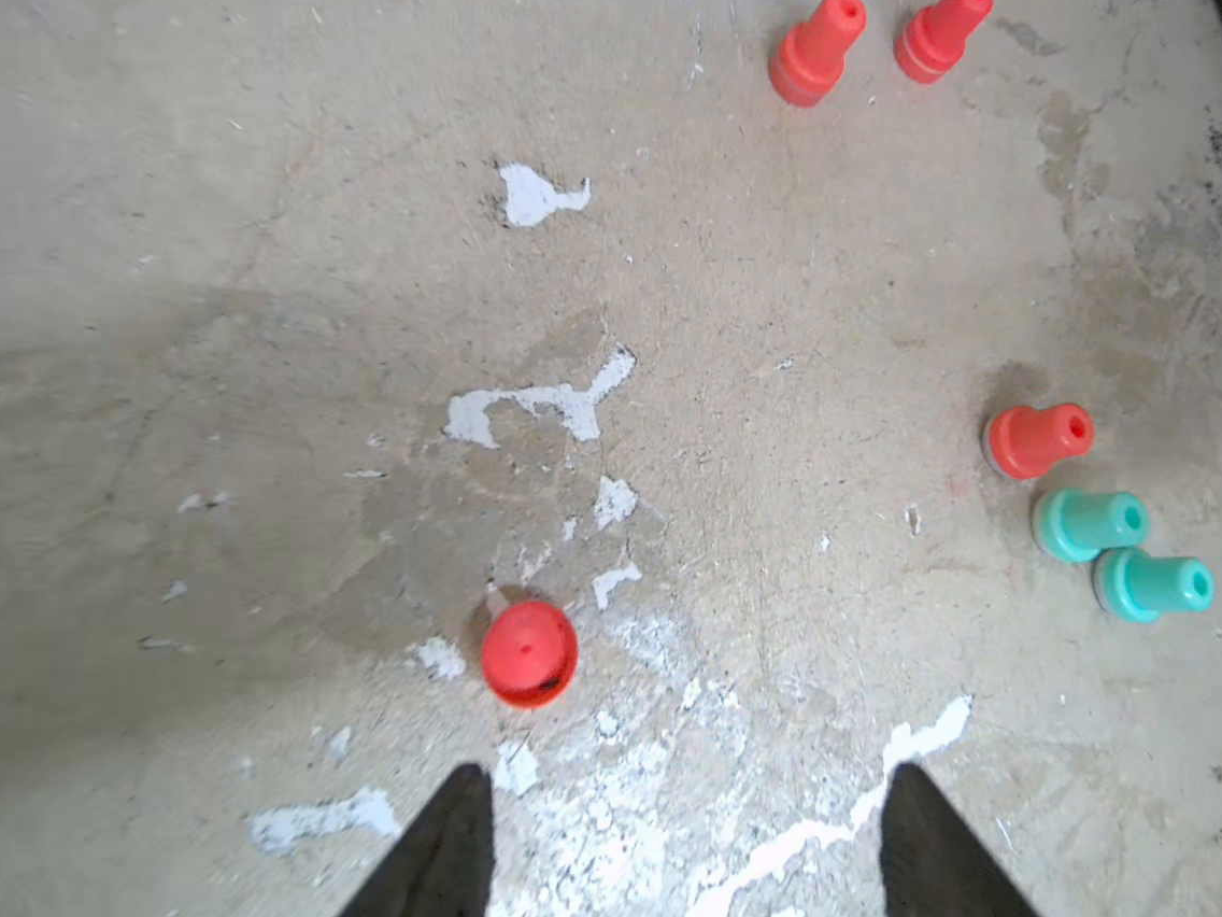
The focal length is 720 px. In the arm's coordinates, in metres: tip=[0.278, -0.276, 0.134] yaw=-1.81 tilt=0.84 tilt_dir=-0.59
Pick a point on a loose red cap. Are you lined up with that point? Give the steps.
Loose red cap: at (527, 653)
Going straight down, the gripper lands at: (539, 723)
Error right in the image: about -0.004 m
Error up in the image: about 0.017 m
Image right, in the arm's axes = (cos(yaw), sin(yaw)) = (cos(-1.81), sin(-1.81)) = (-0.237, -0.972)
Image up, in the arm's axes = (-sin(yaw), cos(yaw)) = (0.972, -0.237)
Move = error right * image right + error up * image up = -0.004 * (-0.237, -0.972) + 0.017 * (0.972, -0.237) = (0.017, 0.000) m
Goal = tip + move = (0.278, -0.276) + (0.017, 0.000) = (0.295, -0.276) m
Length of the move = sqrt(0.017^2 + 0.000^2) = 0.017 m
Lined up (within 0.02 m)? 0.017 < 0.02, so yes
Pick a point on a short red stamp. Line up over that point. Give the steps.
Short red stamp: at (1038, 438)
Going straight down, the gripper lands at: (539, 723)
Error right in the image: about 0.168 m
Error up in the image: about 0.085 m
Image right, in the arm's axes = (cos(yaw), sin(yaw)) = (cos(-1.81), sin(-1.81)) = (-0.237, -0.972)
Image up, in the arm's axes = (-sin(yaw), cos(yaw)) = (0.972, -0.237)
Move = error right * image right + error up * image up = 0.168 * (-0.237, -0.972) + 0.085 * (0.972, -0.237) = (0.043, -0.183) m
Goal = tip + move = (0.278, -0.276) + (0.043, -0.183) = (0.321, -0.459) m
Length of the move = sqrt(0.043^2 + (-0.183)^2) = 0.188 m
Lined up before the move (within 0.02 m)? 0.188 >= 0.02, so no
